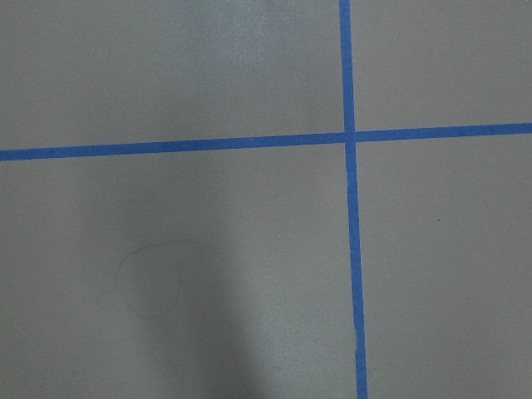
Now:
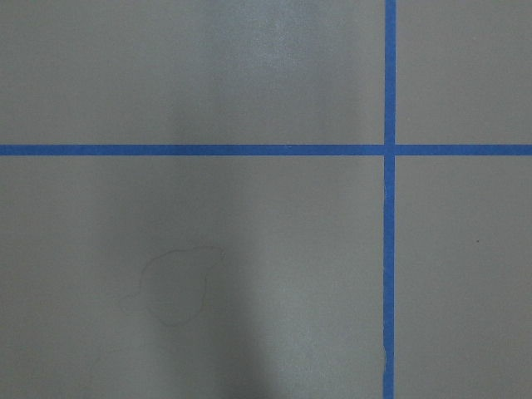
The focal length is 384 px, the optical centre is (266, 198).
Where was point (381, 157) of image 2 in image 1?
[343, 145]
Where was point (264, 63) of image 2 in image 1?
[225, 59]
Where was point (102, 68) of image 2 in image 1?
[68, 72]
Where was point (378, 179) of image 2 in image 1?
[341, 165]
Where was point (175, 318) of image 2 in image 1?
[153, 310]
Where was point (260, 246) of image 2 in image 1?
[231, 236]
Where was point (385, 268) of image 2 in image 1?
[351, 251]
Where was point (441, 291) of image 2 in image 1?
[406, 270]
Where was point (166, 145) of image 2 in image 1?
[134, 144]
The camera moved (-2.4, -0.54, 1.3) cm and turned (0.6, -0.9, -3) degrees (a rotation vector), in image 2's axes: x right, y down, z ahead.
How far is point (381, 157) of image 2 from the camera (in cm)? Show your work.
In image 1: (343, 145)
Lens distortion: small
Corrected for the turn = (343, 145) rotated by (-0.6, 0.9, 3) degrees = (352, 153)
Shift in x = 352 - 381 = -29 px
Pixels from centre = 352 - 266 = 86 px
Depth = (focal length * move right - pixels from centre * move ahead) / shift = (384 * (-2.4) - 86 * 1.3) / (-29) = (-921.6 - 111.8) / (-29) = -1033.4 / (-29) = 35.6 cm
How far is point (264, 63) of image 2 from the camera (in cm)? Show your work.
In image 1: (225, 59)
Lens distortion: small
Corrected for the turn = (225, 59) rotated by (-0.6, 0.9, 3) degrees = (238, 62)
Shift in x = 238 - 264 = -26 px
Pixels from centre = 238 - 266 = -28 px
Depth = (focal length * move right - pixels from centre * move ahead) / shift = (384 * (-2.4) - (-28) * 1.3) / (-26) = (-921.6 - (-36.4)) / (-26) = -885.2 / (-26) = 34.0 cm
